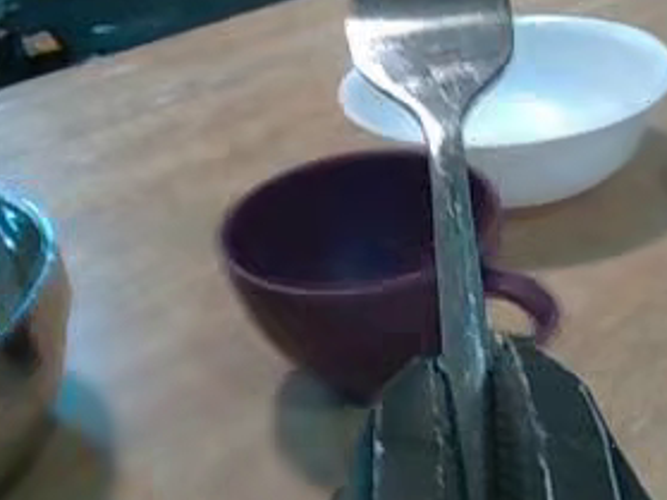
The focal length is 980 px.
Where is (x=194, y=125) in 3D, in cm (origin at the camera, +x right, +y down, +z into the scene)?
(-8.0, -7.3, 57.5)

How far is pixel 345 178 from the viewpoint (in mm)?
354

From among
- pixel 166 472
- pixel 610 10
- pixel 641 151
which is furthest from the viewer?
pixel 610 10

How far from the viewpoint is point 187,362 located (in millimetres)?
368

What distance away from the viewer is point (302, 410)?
334mm

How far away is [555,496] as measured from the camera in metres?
0.075

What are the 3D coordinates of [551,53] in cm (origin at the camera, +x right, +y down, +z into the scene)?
(11.2, -10.1, 49.3)

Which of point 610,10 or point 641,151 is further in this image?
point 610,10

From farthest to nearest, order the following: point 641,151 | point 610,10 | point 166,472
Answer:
point 610,10
point 641,151
point 166,472

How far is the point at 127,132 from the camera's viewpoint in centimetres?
57.9

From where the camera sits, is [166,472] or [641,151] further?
[641,151]

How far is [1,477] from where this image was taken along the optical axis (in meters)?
0.303

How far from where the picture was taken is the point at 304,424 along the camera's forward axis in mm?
328

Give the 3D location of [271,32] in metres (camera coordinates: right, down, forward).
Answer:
(-0.044, -0.158, 0.712)

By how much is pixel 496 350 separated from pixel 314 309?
18.0 cm

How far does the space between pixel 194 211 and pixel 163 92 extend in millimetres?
186

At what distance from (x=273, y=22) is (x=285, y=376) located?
0.442 meters

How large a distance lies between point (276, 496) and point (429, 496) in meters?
0.232

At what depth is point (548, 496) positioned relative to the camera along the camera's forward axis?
0.245 ft

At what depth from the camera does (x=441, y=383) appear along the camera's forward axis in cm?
9.0

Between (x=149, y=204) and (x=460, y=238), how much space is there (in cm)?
38.7

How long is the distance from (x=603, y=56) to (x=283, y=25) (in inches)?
12.28
